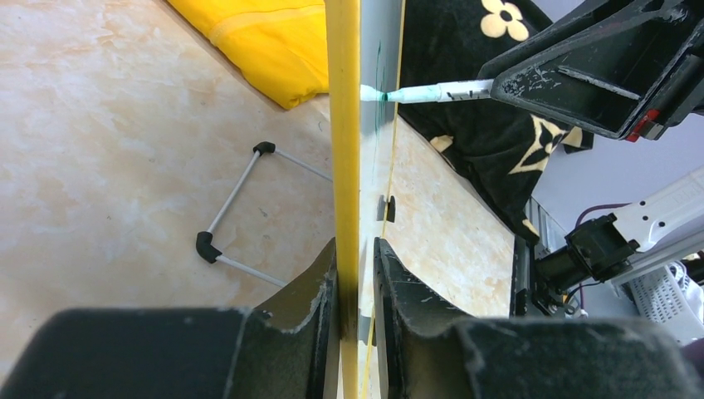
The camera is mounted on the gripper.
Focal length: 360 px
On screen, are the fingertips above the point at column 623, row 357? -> Yes.
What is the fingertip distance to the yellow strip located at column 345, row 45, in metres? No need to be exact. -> 0.09 m.
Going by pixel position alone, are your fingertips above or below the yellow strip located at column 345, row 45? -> Below.
